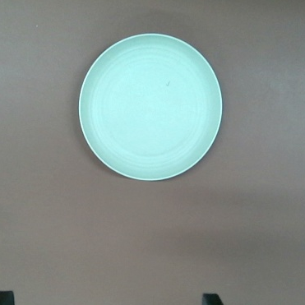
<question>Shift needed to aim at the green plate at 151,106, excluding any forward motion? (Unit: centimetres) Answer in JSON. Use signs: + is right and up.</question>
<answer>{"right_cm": 4.6, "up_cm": 14.5}</answer>
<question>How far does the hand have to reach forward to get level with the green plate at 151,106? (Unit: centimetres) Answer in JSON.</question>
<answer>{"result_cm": 37.3}</answer>
